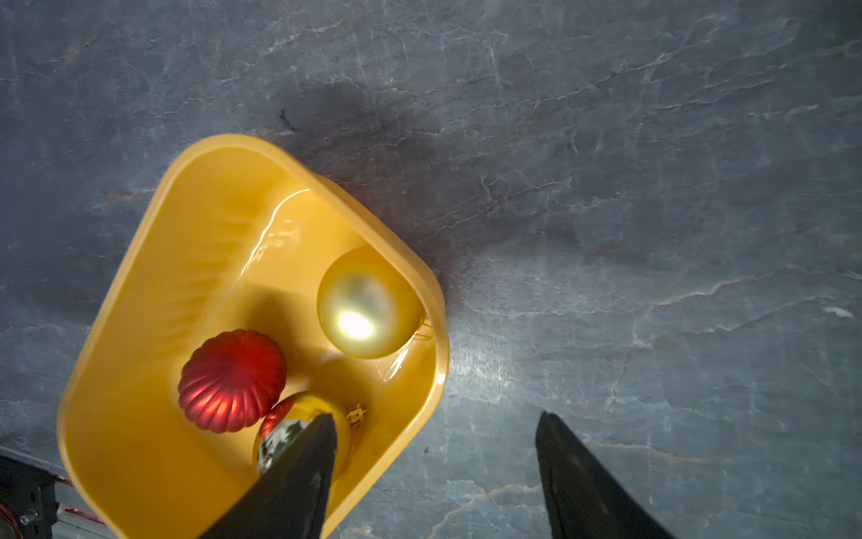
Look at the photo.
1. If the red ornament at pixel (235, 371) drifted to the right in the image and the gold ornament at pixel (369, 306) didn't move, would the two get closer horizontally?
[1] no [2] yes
[2] yes
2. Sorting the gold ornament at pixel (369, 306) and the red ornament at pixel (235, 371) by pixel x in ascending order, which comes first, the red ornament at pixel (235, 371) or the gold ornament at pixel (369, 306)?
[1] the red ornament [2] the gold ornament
[1] the red ornament
